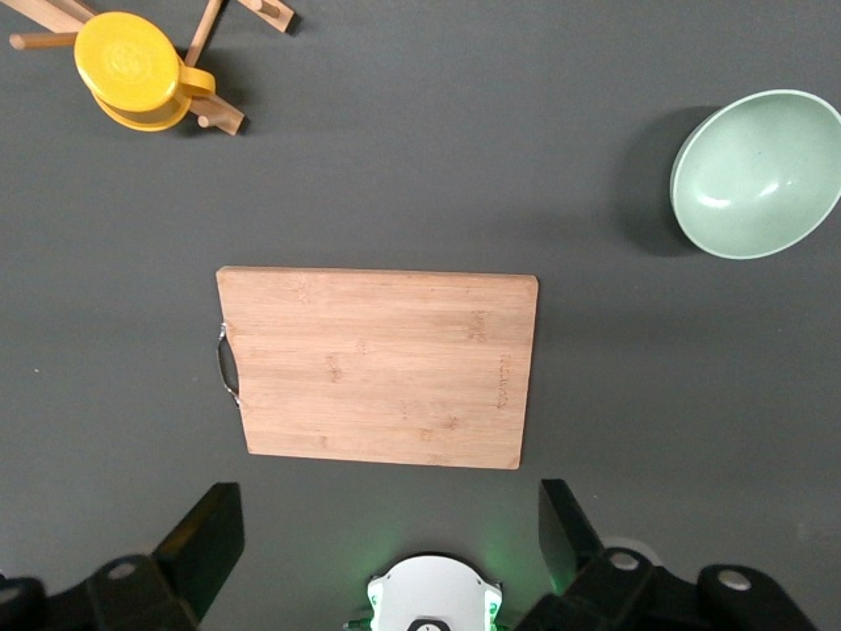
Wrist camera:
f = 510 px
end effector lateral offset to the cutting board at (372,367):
0.05 m left
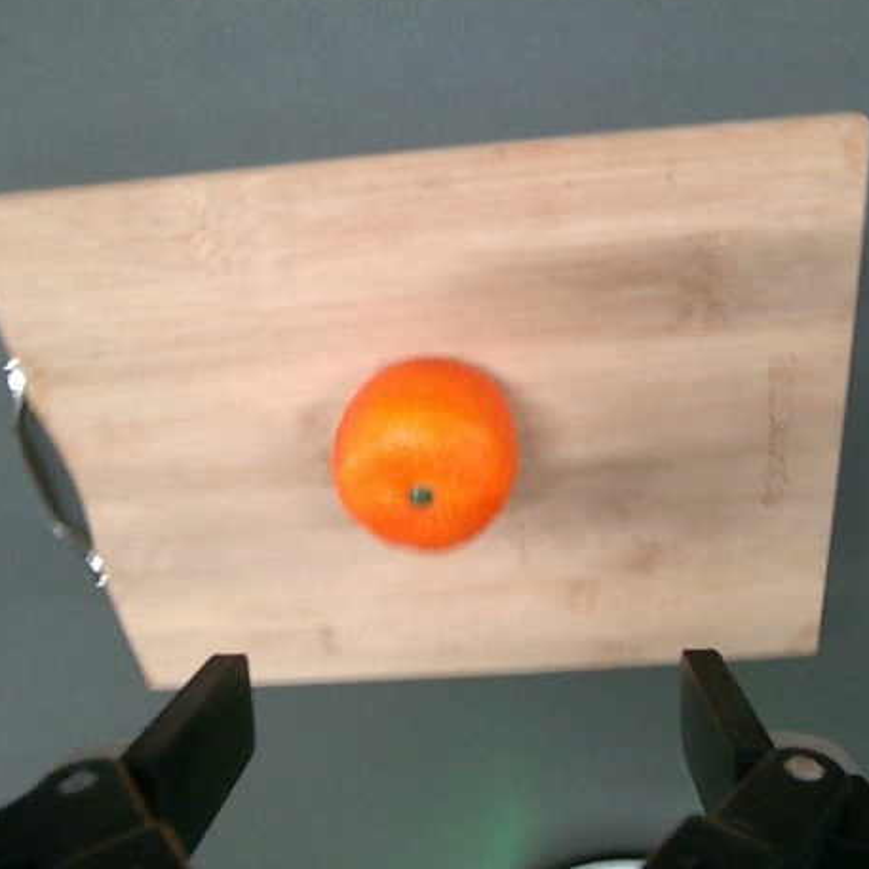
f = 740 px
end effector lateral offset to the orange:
0.02 m left
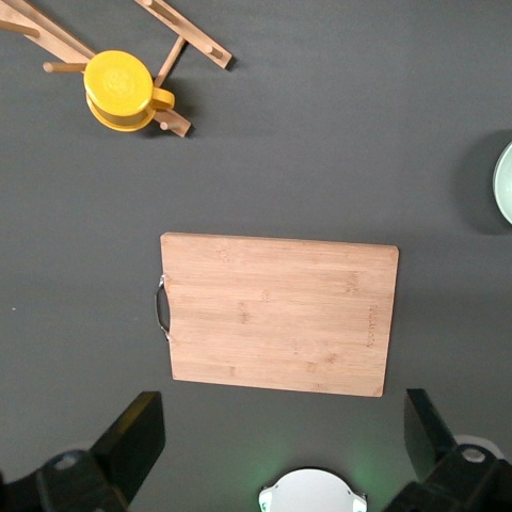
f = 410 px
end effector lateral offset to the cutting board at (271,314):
0.05 m left
